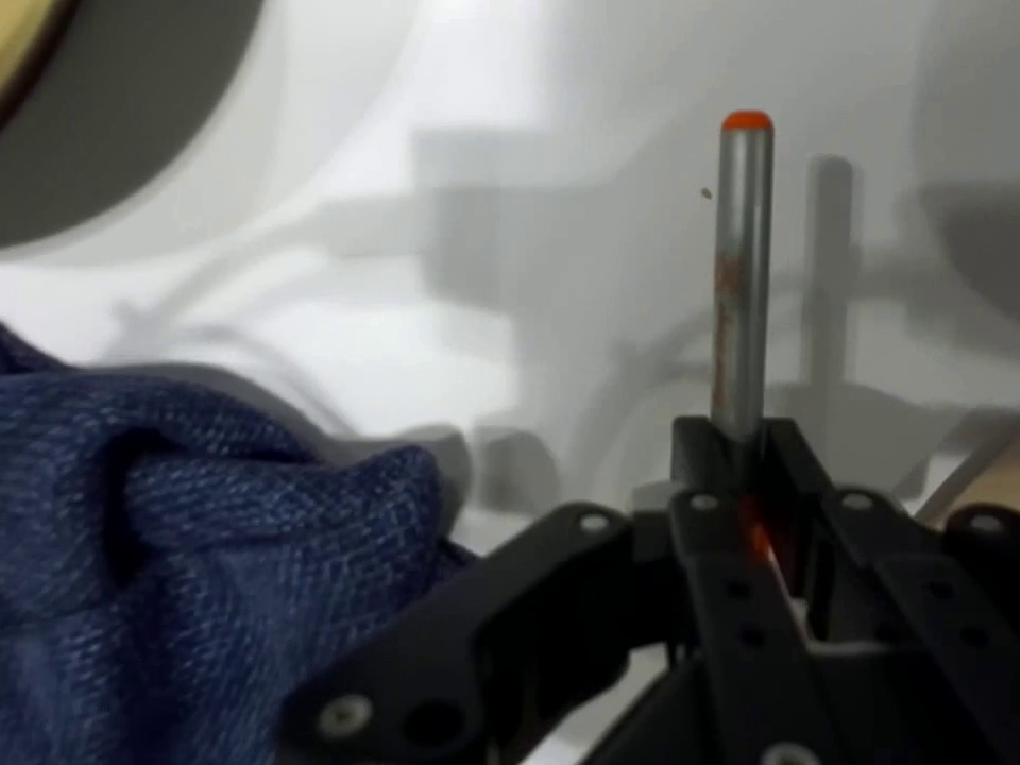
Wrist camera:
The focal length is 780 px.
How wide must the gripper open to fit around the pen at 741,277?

Approximately 1.1cm.

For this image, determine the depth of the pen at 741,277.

Approximately 15.3cm.

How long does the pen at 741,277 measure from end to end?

Approximately 6.4cm.

